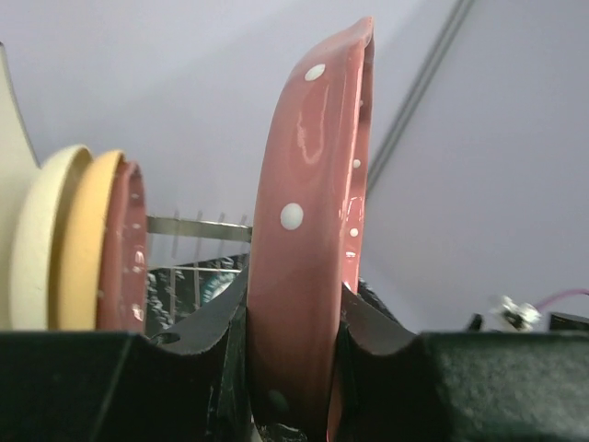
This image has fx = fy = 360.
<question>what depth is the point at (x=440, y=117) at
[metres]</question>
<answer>0.870 m, roughly.</answer>
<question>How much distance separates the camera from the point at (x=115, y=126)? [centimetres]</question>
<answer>58.5 cm or so.</answer>
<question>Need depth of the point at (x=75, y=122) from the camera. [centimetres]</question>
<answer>Depth: 54.8 cm.</answer>
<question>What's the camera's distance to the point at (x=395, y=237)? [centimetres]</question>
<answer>Close to 101.2 cm.</answer>
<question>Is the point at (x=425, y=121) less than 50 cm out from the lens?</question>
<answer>no</answer>
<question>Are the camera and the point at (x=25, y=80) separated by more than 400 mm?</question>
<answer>yes</answer>
